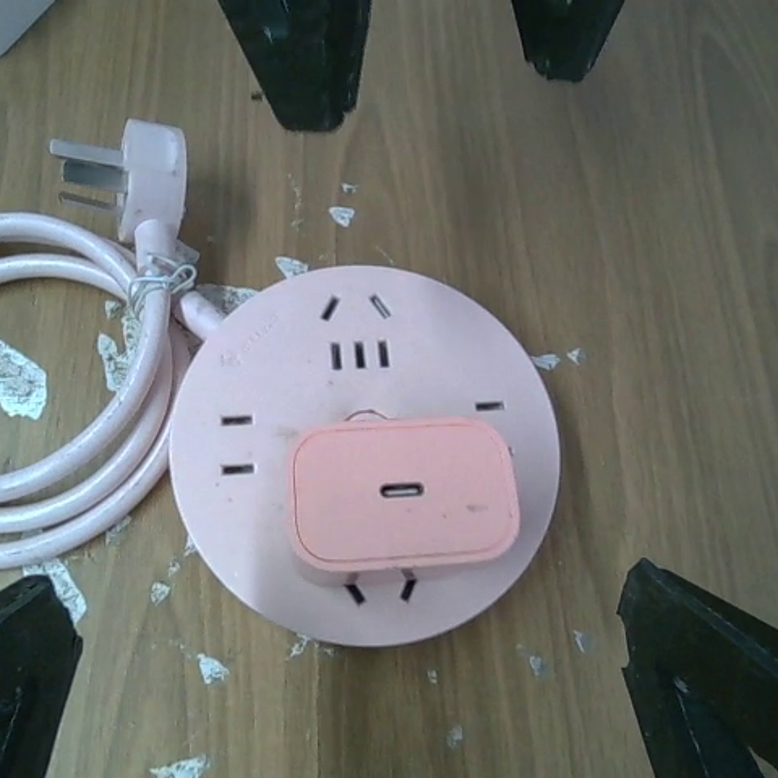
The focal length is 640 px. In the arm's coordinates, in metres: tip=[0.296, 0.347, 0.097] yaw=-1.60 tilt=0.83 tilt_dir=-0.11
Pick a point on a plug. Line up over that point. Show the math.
Plug: pixel (397, 498)
Where the gripper would land: (328, 618)
Gap right in the image ≈ 0.010 m
Gap up in the image ≈ 0.020 m
Image right, in the arm's axes = (cos(yaw), sin(yaw)) = (cos(-1.60), sin(-1.60)) = (-0.029, -1.000)
Image up, in the arm's axes = (-sin(yaw), cos(yaw)) = (1.000, -0.029)
Move = gap right × image right + gap up × image up = 0.010 × (-0.029, -1.000) + 0.020 × (1.000, -0.029) = (0.020, -0.011) m
Goal = tip + move = (0.296, 0.347) + (0.020, -0.011) = (0.316, 0.336) m
Distance to move = √(0.020² + (-0.011)²) = 0.023 m
Lined up before the move (within 0.02 m)? 0.023 ≥ 0.02, so no
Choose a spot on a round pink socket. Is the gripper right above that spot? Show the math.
Round pink socket: pixel (333, 344)
Where the gripper would land: (328, 618)
Gap right in the image ≈ 0.001 m
Gap up in the image ≈ 0.070 m
Image right, in the arm's axes = (cos(yaw), sin(yaw)) = (cos(-1.60), sin(-1.60)) = (-0.029, -1.000)
Image up, in the arm's axes = (-sin(yaw), cos(yaw)) = (1.000, -0.029)
Move = gap right × image right + gap up × image up = 0.001 × (-0.029, -1.000) + 0.070 × (1.000, -0.029) = (0.070, -0.003) m
Goal = tip + move = (0.296, 0.347) + (0.070, -0.003) = (0.366, 0.344) m
Distance to move = √(0.070² + (-0.003)²) = 0.070 m
Lined up (within 0.02 m)? 0.070 ≥ 0.02, so no
